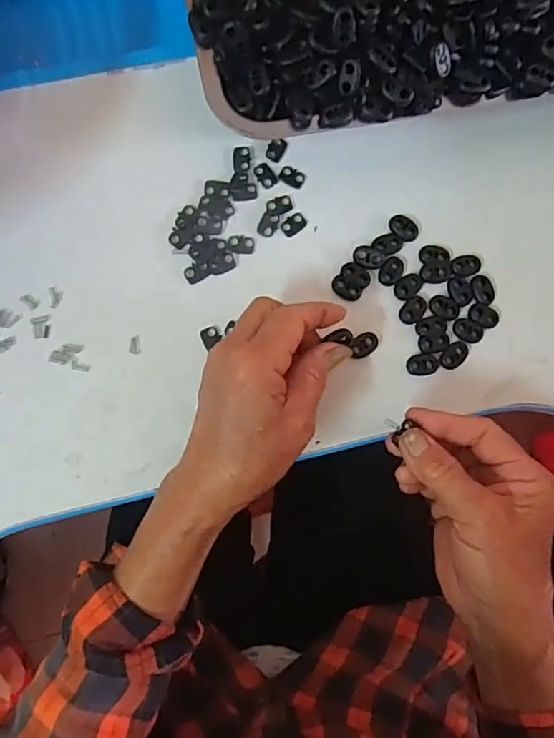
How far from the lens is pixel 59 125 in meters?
0.36

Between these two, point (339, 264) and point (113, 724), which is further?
point (339, 264)

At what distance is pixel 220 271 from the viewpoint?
36.4 centimetres

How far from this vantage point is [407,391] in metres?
0.36

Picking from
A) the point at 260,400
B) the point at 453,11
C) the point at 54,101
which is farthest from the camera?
the point at 54,101

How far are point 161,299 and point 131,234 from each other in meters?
0.05

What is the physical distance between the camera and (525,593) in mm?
272

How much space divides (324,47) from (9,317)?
0.26 m

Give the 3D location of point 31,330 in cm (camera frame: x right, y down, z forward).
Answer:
(-16.2, -2.6, 35.0)

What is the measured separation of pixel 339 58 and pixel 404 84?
1.69 inches

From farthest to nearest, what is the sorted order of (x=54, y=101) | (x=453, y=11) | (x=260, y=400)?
1. (x=54, y=101)
2. (x=453, y=11)
3. (x=260, y=400)

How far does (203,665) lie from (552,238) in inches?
18.64

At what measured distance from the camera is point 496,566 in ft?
0.89

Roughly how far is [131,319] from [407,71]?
0.23 meters

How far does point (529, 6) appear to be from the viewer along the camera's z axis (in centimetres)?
31.7

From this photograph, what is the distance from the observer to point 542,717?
0.943 feet

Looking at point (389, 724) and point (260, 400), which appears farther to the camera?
point (389, 724)

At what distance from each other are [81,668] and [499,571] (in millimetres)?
224

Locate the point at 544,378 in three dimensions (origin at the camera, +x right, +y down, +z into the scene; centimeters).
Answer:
(26.7, 1.0, 53.0)

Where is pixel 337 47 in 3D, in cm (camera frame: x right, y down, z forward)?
(3.6, -19.0, 31.3)

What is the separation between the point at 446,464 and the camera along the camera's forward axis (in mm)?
294

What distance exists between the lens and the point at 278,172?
376 millimetres

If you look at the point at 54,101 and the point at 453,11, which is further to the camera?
the point at 54,101
